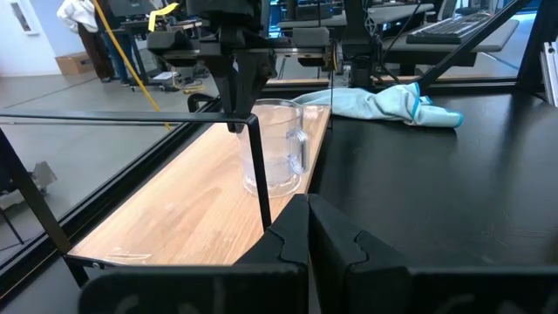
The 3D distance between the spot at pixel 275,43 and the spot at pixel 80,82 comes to five thousand four hundred thirty millimetres.
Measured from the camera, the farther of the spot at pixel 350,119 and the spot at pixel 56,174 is the spot at pixel 56,174.
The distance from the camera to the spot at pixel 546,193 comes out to three hundred thirty-five millimetres.
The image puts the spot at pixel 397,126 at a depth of five hundred thirty-two millimetres.
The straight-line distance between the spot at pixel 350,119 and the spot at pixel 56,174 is two thousand five hundred eighty millimetres.
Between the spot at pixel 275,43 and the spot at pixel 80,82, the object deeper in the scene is the spot at pixel 80,82.
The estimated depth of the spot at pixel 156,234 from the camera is two hundred seventy-four millimetres.
